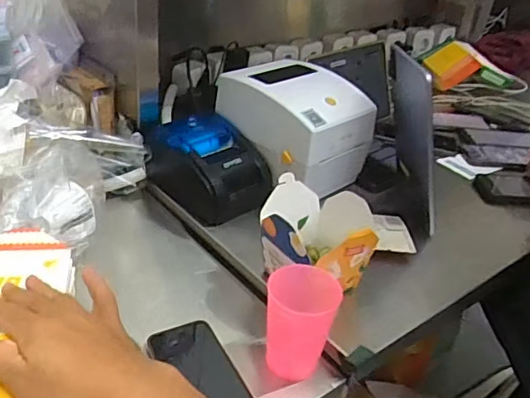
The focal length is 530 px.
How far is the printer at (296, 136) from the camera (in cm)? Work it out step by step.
Opposite edges: (215, 109), (377, 109)
Physical span: about 27.4 cm
Span in pixels = 377 - 215 = 162 px
Distance = focal length * physical span / span in pixels = 530 * 27.4 / 162 = 89.6 cm
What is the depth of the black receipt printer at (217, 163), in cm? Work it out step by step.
Opposite edges: (157, 126), (257, 208)
Physical span: about 20.6 cm
Span in pixels = sqrt((257 - 157)^2 + (208 - 126)^2) = 129 px
Distance = focal length * physical span / span in pixels = 530 * 20.6 / 129 = 84.6 cm
